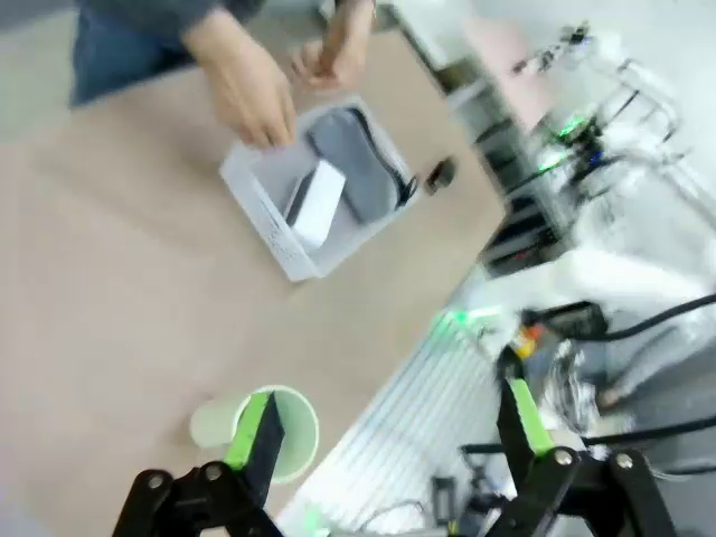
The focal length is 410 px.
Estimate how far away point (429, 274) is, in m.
0.78
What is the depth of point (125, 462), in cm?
36.7
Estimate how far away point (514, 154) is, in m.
1.78
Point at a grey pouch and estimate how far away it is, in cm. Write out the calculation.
Position in the image: (376, 189)
Opposite edges: (329, 113), (394, 209)
Size in pixels = sqrt((394 - 329)**2 + (209 - 113)**2) = 116 px
Real size ~ 18.9 cm
Depth = focal length * real size / size in pixels = 410 * 18.9 / 116 = 66.8 cm
